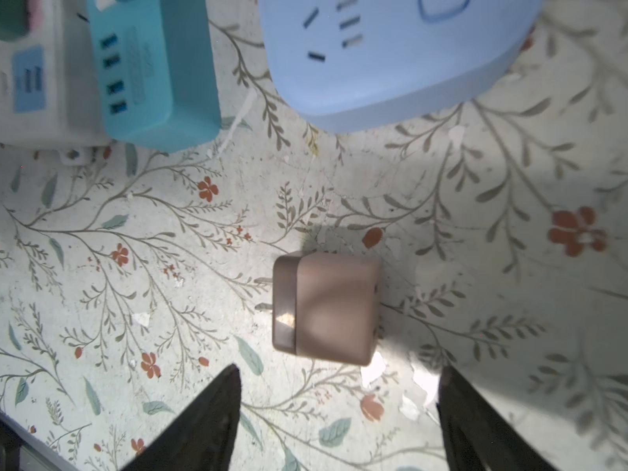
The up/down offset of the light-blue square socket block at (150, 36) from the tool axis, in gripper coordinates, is 0.107 metres up.
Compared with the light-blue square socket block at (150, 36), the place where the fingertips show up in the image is lower.
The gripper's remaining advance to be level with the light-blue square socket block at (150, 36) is 0.089 metres.
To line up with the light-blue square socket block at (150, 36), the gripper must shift left.
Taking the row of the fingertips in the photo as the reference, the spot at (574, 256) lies above it.
